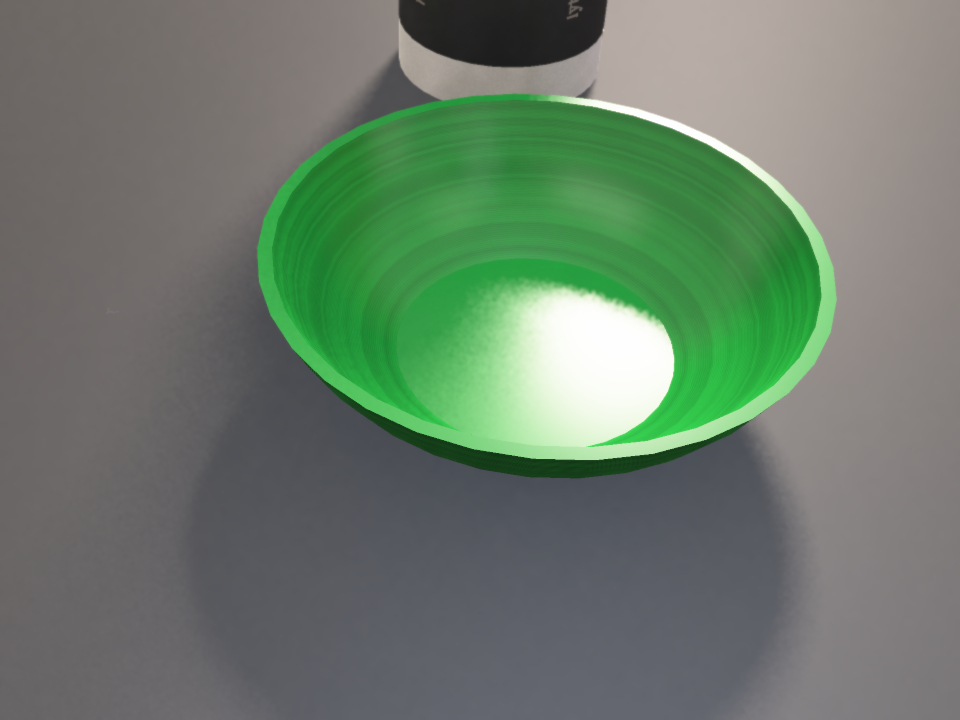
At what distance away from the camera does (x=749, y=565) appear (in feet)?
0.699

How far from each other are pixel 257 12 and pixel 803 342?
23.8 cm

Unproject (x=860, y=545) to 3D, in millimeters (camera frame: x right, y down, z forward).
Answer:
(77, 37, 218)

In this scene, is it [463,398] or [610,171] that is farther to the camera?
[610,171]

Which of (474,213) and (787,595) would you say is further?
(474,213)

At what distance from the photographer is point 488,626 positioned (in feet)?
0.658

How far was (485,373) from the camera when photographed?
24.2cm

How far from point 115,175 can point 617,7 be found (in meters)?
0.187

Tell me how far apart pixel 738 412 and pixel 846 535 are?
1.77 inches

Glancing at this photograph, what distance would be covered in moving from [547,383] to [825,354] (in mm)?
70

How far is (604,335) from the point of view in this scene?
0.831 feet

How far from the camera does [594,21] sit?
1.065 ft

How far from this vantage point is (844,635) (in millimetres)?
203

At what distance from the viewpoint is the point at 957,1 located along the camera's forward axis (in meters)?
0.399

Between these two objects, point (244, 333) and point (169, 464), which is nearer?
point (169, 464)

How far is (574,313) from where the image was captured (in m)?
0.258

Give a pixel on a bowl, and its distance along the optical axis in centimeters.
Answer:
[545,283], 26.6 centimeters

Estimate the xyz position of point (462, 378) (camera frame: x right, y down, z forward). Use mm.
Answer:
(-4, 4, 241)
